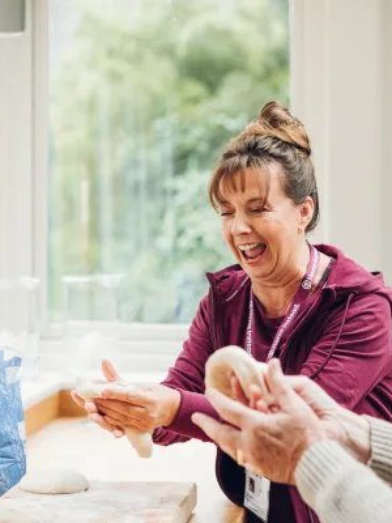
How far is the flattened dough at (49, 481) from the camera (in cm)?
166.8
